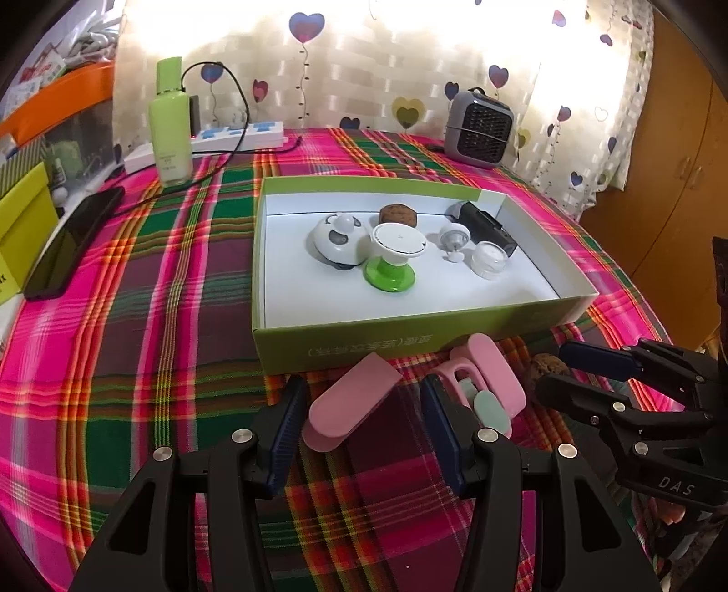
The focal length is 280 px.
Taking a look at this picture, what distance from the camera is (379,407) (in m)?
0.126

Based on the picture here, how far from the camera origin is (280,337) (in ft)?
0.340

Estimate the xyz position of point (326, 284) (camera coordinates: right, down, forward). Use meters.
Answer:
(-0.022, -0.015, 0.170)

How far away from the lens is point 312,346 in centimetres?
11.4

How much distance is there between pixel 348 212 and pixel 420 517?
0.219 meters

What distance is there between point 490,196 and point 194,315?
0.903ft

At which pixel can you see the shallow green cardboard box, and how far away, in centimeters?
(410, 342), 13.1 centimeters

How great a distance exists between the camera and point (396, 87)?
0.433 metres

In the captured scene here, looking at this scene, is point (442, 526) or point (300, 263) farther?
point (300, 263)

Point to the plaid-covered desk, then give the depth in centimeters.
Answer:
(159,319), 13.6 centimeters

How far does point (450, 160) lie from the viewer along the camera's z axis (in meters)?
0.413

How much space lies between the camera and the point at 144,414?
9.9cm

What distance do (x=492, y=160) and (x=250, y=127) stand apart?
1.313ft

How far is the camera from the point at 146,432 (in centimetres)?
9.4

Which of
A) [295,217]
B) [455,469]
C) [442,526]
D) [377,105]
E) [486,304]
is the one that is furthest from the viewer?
[377,105]

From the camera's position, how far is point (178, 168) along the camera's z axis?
0.229 m

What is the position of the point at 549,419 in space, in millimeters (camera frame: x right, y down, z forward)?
(110, 65, 130)

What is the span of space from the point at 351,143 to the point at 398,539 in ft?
1.512

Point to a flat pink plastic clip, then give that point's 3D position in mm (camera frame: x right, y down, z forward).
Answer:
(348,410), at (-5, 37, 100)

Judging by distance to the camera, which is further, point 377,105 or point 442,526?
point 377,105
